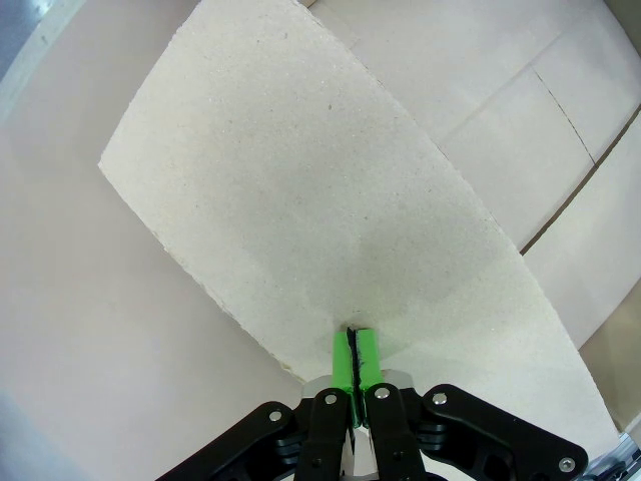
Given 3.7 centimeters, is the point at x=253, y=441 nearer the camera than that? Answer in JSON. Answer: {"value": false}
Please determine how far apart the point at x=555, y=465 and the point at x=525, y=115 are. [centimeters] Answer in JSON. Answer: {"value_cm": 22.5}
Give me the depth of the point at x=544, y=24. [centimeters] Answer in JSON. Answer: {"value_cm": 19.6}
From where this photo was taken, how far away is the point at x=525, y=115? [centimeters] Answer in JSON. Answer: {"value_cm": 21.3}
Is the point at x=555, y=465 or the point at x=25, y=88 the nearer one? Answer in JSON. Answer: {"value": "point at x=555, y=465"}
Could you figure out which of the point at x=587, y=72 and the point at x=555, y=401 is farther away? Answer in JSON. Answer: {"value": "point at x=587, y=72"}
